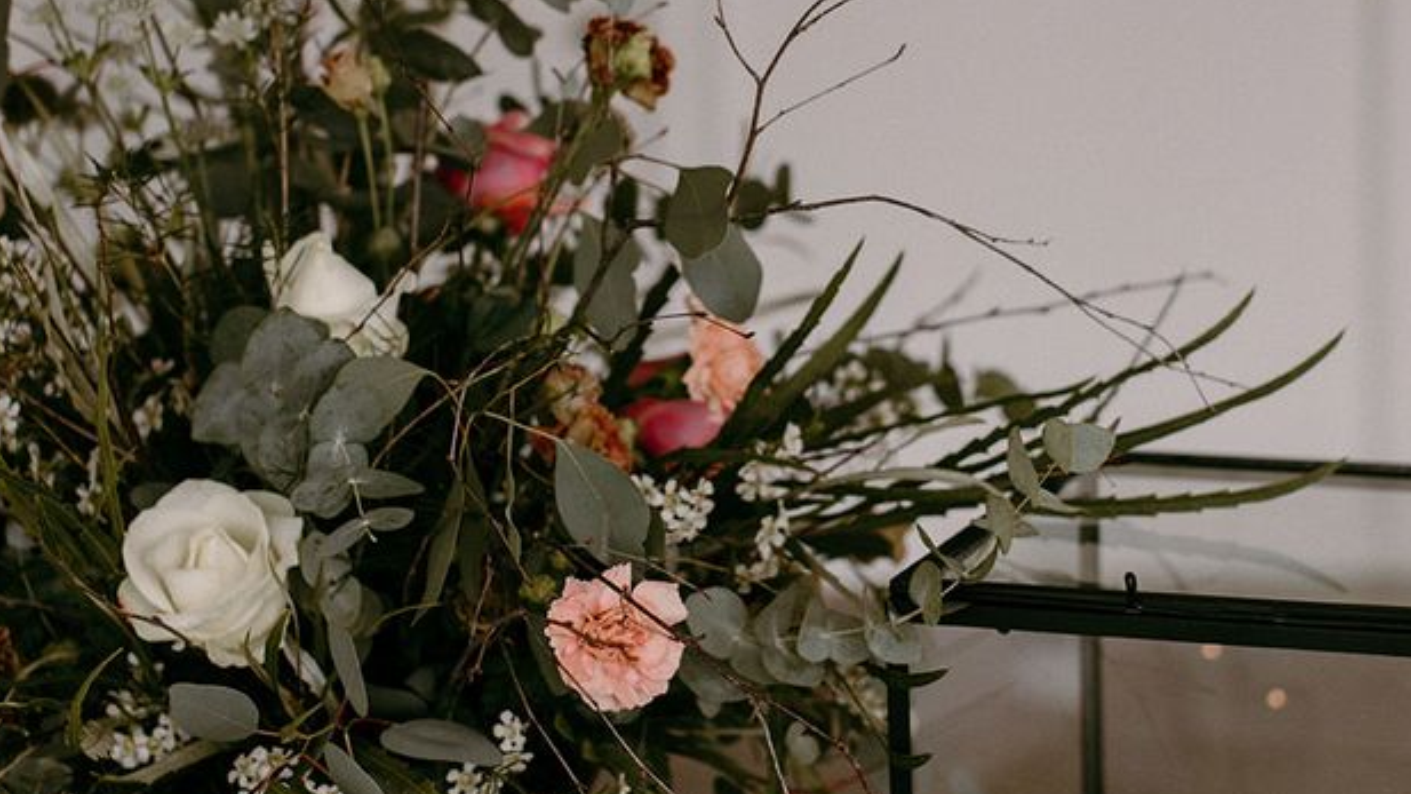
Does a 0.32 feet opening suffice to grasp the white rose near (211, 568) across its width?
=> Yep
real length of the small white flower near (339, 296) (feet)?
=> 0.2
0.25 feet wide hole, the pink carnation near (616, 637) pass or not
=> Yep
